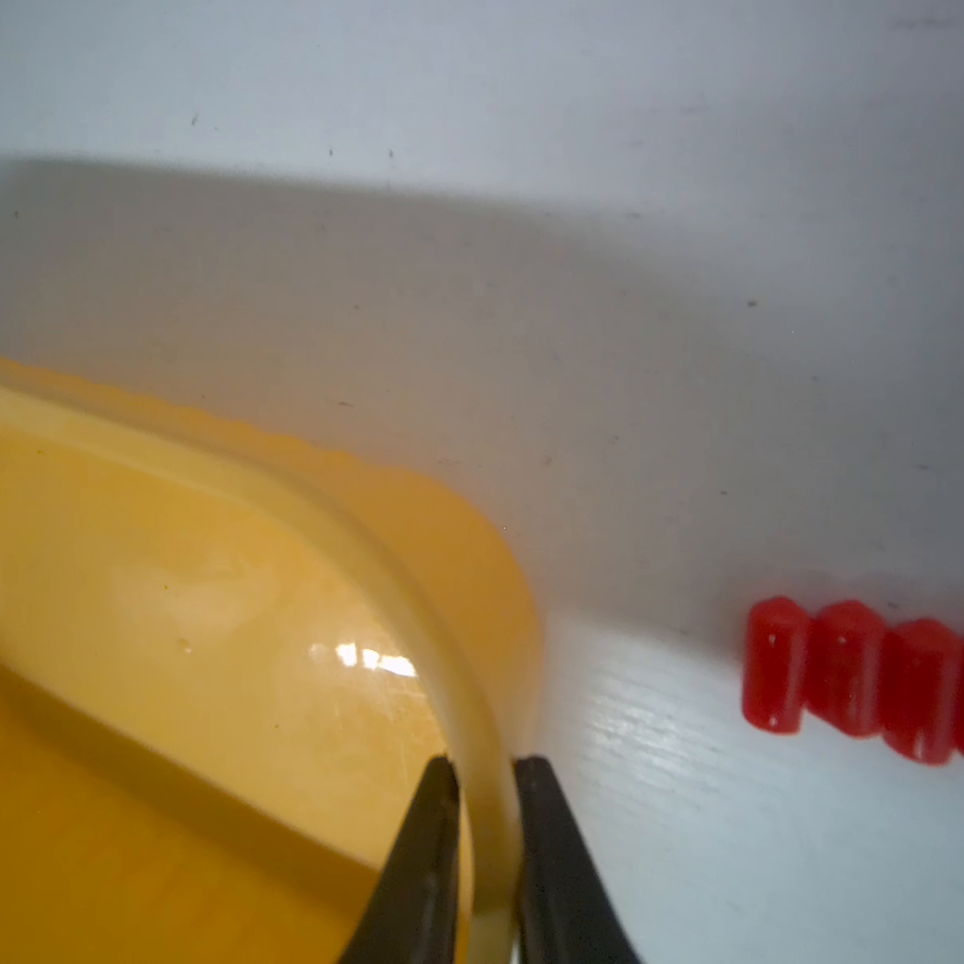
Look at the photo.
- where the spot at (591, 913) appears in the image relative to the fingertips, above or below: below
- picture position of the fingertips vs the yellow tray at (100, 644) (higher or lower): lower
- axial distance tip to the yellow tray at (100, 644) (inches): 3
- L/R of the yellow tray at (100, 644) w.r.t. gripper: left
